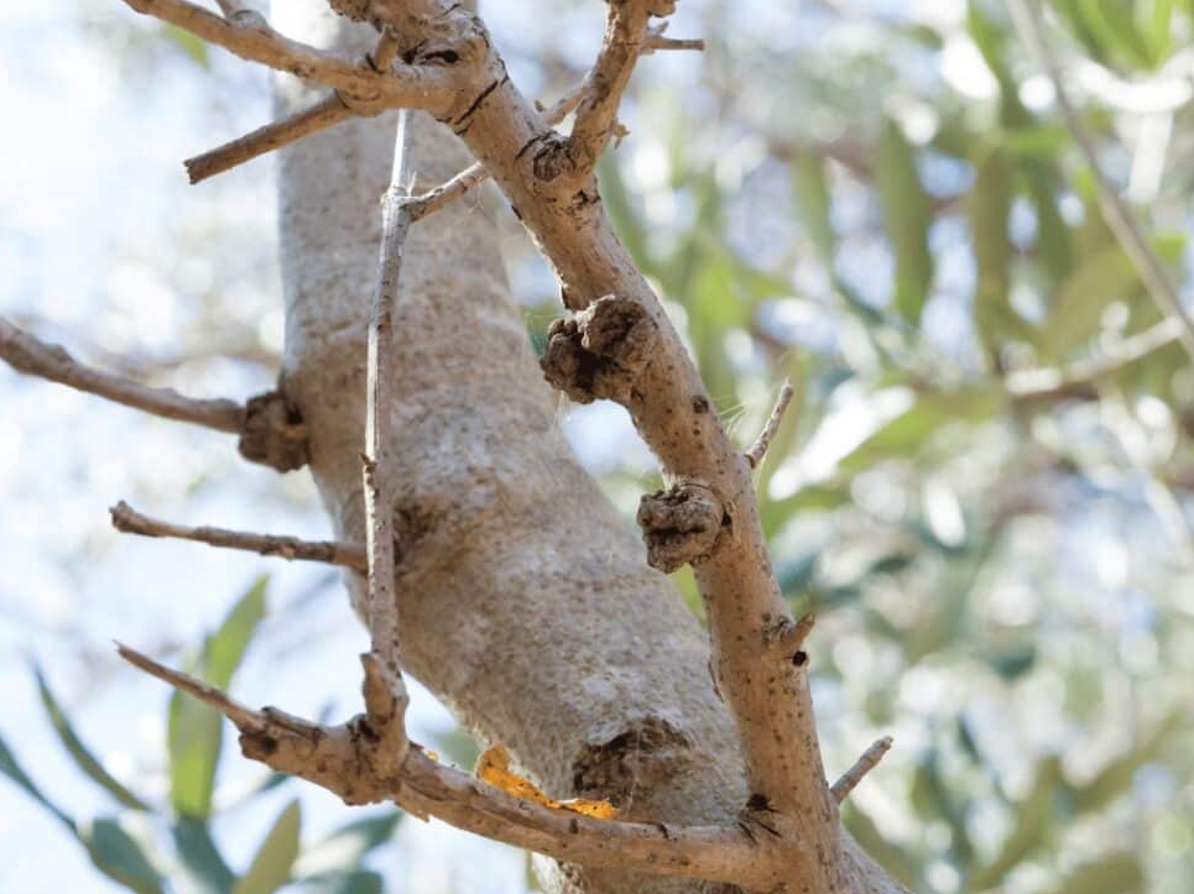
<question>What distance separates the bare twig near (380, 471) from the camera (cm)? A rough figure will do.</question>
<answer>71 cm</answer>
<question>What distance is there between the woody knot on branch near (600, 350) and the small branch fork near (467, 791) (cm)? A rough figure will do.</question>
<answer>14 cm</answer>
<question>What's the depth to the woody knot on branch near (600, 350) (cm)? A rough figure will do.</question>
<answer>73 cm</answer>
<question>How far do you reckon the bare twig near (380, 471) is from the surface at (566, 187) (cm)? A rough figure will do.</question>
<answer>10 cm</answer>
<question>Give me the depth of the yellow leaf near (530, 791). In cm, please. A rough figure will do.</question>
<answer>76 cm</answer>
<question>Camera distance of the small branch fork near (467, 791) (cm)? A rough figure will do.</question>
<answer>67 cm</answer>
<question>Could you tell me how far apart the surface at (604, 296) and the yellow leaf near (530, 791) really are (cm)? A rough figure will do.</question>
<answer>16 cm</answer>
